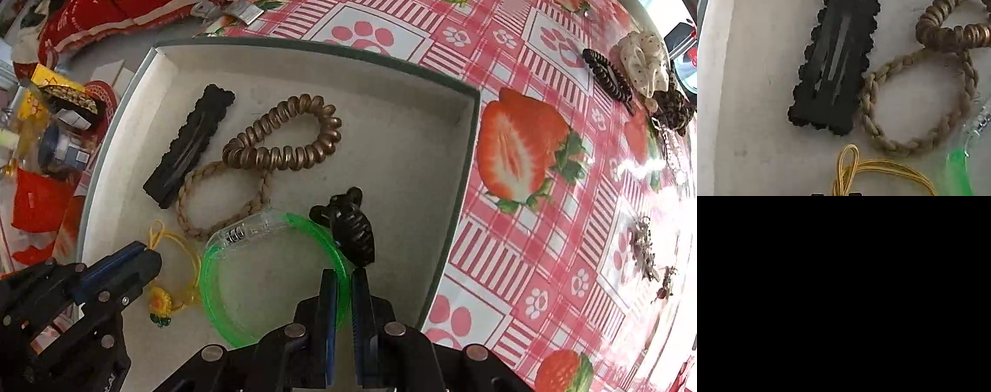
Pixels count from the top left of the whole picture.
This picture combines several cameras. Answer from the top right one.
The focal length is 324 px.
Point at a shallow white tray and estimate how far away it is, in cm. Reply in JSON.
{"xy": [714, 54], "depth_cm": 13.5}
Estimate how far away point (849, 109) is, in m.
0.134
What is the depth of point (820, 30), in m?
0.145
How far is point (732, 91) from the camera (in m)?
0.144
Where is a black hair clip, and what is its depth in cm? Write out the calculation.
Position in the image: (835, 60)
Opposite edges: (807, 46), (869, 62)
Apparent size = sqrt((869 - 807)^2 + (62 - 46)^2) = 64 px
True size ≈ 2.9 cm
Depth = focal length * true size / apparent size = 324 * 2.9 / 64 = 14.7 cm
